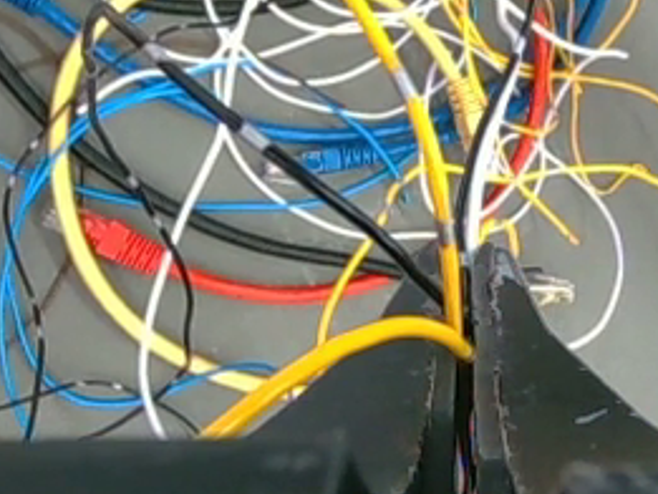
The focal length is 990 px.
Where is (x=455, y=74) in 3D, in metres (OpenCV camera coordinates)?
(0.051, -0.070, 0.395)

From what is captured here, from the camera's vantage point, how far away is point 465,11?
415mm

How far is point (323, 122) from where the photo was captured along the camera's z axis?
1.301 ft

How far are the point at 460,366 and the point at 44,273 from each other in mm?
290

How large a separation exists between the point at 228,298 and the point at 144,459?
35.0 cm

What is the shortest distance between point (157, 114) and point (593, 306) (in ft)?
0.660

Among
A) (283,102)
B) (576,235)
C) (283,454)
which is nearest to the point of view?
(283,454)

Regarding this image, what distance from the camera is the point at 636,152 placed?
0.438 metres

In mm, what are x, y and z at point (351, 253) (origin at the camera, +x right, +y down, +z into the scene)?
(10, 2, 396)

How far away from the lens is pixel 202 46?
38.5 cm

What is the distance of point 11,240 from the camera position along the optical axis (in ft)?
1.196

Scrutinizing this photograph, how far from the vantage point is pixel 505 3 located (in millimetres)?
420

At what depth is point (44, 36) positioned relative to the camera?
0.372 m

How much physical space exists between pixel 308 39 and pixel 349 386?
1.037 feet

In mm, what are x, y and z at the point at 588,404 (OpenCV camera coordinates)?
(23, 14, 87)

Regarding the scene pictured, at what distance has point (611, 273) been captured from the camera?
1.412 ft

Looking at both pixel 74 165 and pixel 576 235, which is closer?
pixel 74 165

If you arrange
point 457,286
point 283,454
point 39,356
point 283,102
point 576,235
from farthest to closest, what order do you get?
point 576,235 > point 283,102 > point 39,356 > point 457,286 > point 283,454

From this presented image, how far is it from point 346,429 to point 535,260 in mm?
348

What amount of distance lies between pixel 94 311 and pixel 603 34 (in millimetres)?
250

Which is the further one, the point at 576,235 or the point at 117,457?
the point at 576,235

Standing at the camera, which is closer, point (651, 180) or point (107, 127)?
point (107, 127)

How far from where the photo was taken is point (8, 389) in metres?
0.361
